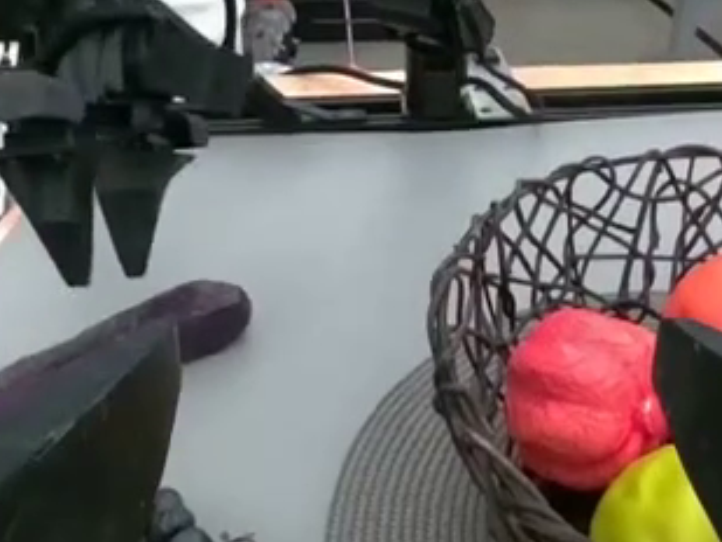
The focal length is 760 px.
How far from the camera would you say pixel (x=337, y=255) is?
0.512 metres
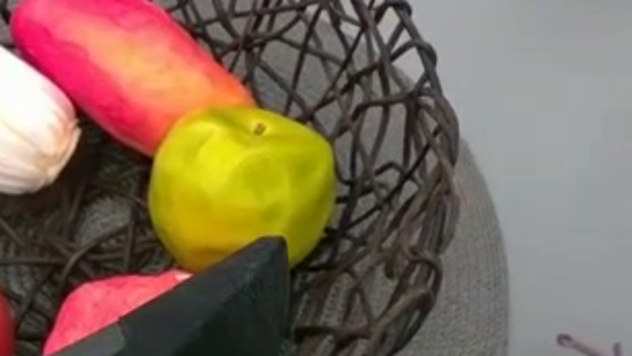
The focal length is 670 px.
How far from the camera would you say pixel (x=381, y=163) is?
0.315 metres
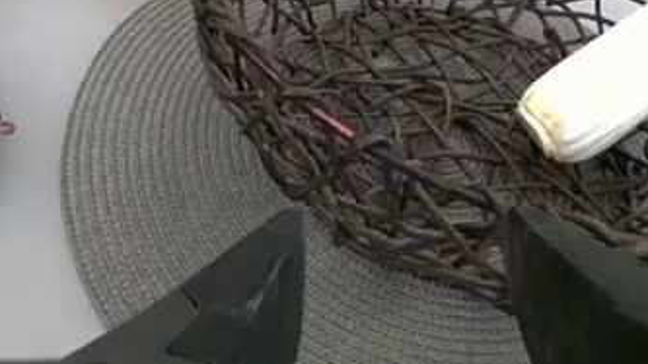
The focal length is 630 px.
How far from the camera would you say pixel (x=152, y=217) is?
0.275 metres
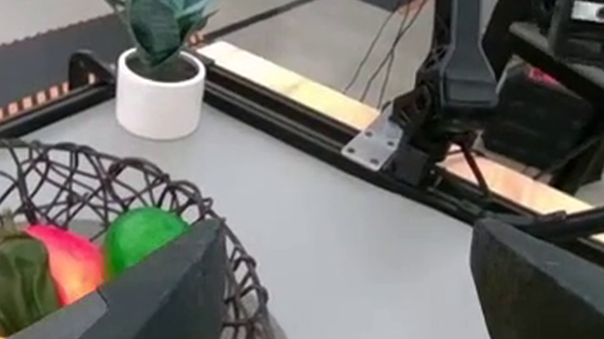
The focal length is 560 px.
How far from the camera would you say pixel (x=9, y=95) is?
2.191 metres
